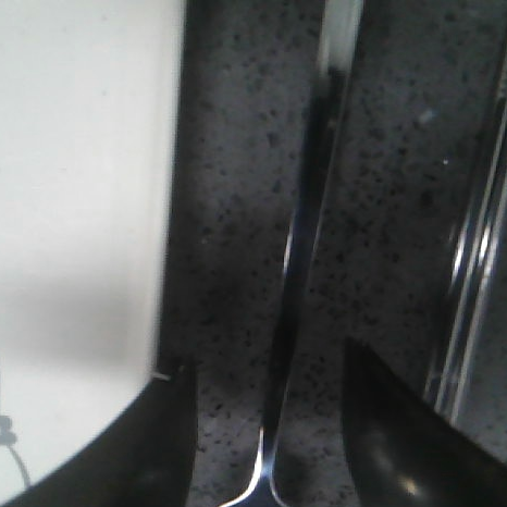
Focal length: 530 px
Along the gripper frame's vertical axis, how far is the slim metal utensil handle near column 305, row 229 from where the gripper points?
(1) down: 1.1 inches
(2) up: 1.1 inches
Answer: (2)
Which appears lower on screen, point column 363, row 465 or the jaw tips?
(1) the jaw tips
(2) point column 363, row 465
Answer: (2)
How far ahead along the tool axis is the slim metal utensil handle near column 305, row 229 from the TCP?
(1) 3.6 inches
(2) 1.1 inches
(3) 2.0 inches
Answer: (2)
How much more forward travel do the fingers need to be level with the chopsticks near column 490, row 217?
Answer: 1.3 inches.
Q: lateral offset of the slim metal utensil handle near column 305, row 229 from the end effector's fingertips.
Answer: Right: 0.3 inches.
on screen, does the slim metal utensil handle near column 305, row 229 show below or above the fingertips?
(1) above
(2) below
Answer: (1)
